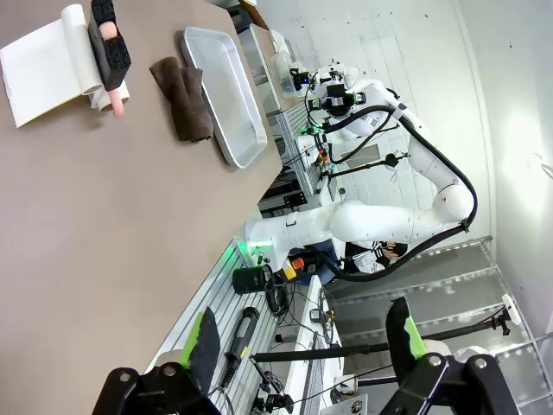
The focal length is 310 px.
What's the depth to the spot at pixel column 269, row 348?
=> 981mm.
Hey, which is nearer the camera, the spot at pixel column 133, row 144 or the spot at pixel column 300, row 288?
=> The spot at pixel column 133, row 144.
What's the depth to the spot at pixel column 404, row 343?
=> 100mm.
Quick one: depth of the spot at pixel column 274, row 283?
=> 1067mm.
Please tell me the depth of the spot at pixel column 224, row 202 as seen from the camera.
=> 665mm.
what depth is the spot at pixel column 232, row 54 at
=> 836mm.
How far are the spot at pixel column 232, row 54 and the spot at pixel column 300, row 288 from each other?
=> 900mm.
